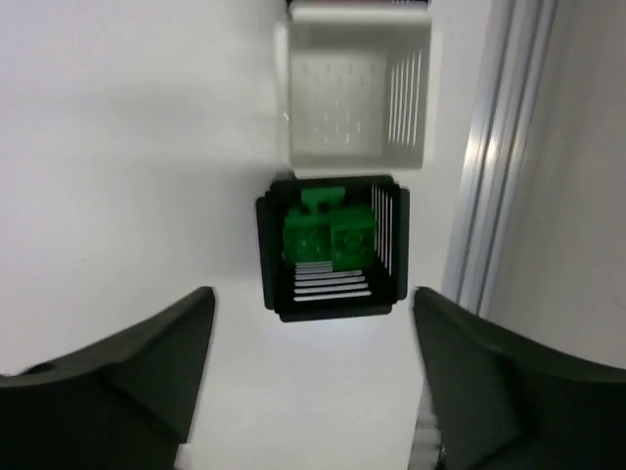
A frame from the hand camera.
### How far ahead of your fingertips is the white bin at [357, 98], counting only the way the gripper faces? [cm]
19.6 cm

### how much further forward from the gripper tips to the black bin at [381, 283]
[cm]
6.6 cm

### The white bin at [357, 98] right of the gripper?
Yes

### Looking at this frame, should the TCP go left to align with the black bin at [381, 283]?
No

